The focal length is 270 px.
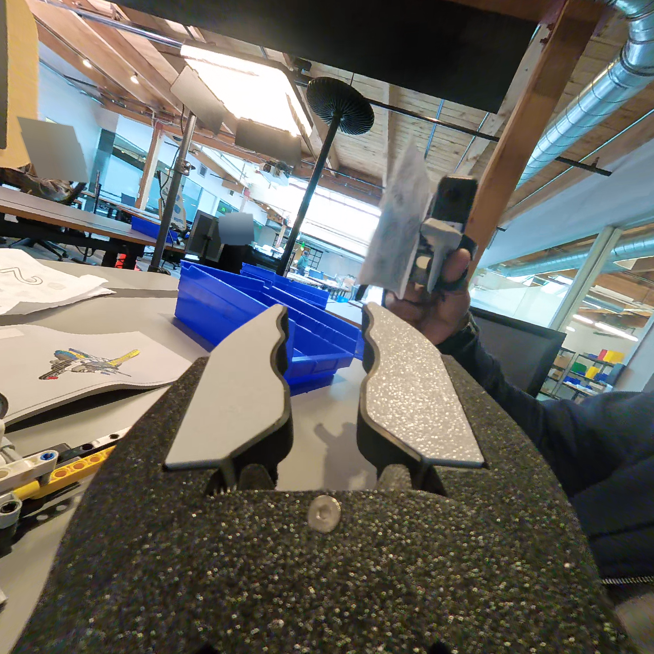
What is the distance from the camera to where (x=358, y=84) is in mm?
3410

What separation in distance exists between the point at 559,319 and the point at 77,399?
3.45 m

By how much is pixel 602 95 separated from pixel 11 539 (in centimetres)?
281.5

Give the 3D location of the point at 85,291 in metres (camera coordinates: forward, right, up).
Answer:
(0.412, -0.363, 0.053)

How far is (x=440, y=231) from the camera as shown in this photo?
22.9 cm

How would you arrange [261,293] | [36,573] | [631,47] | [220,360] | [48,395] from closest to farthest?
[220,360], [36,573], [48,395], [261,293], [631,47]

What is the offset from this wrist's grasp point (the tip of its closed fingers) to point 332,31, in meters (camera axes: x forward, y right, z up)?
(1.757, 0.040, 2.035)

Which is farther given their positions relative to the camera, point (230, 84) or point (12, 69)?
point (230, 84)

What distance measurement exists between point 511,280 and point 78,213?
520.7 cm

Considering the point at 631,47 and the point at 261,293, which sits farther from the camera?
the point at 631,47

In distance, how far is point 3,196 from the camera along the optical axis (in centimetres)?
145.4

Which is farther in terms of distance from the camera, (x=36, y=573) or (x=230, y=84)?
(x=230, y=84)

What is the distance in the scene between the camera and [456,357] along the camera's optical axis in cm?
35.0

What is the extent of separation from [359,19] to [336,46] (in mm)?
203

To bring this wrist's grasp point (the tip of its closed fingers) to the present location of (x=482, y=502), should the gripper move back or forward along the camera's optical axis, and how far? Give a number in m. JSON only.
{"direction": "back", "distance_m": 0.089}

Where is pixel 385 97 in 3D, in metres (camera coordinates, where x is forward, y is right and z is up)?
(3.222, 0.690, 2.698)

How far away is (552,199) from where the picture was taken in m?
3.76

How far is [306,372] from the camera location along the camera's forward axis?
0.41m

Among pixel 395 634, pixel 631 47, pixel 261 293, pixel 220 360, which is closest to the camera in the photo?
pixel 395 634

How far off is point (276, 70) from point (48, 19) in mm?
7485

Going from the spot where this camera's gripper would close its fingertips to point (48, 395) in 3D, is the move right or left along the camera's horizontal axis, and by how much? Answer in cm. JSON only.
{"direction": "left", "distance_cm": 20.7}

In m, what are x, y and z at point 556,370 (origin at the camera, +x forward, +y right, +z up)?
(3.655, 3.056, -0.583)

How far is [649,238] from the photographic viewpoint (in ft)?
8.04

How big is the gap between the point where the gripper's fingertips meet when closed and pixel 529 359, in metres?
0.81

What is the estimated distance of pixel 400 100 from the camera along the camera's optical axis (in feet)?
11.54

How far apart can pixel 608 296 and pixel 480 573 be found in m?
4.90

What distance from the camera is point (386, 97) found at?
322.2 cm
